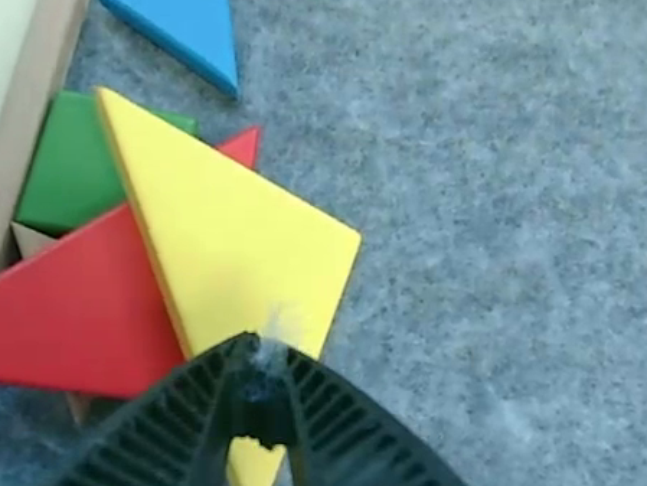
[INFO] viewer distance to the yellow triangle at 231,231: 14.5cm
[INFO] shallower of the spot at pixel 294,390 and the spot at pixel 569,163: the spot at pixel 294,390
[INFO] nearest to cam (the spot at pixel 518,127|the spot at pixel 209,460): the spot at pixel 209,460
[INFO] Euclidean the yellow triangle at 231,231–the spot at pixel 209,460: 5.7cm
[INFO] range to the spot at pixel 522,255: 16.9cm
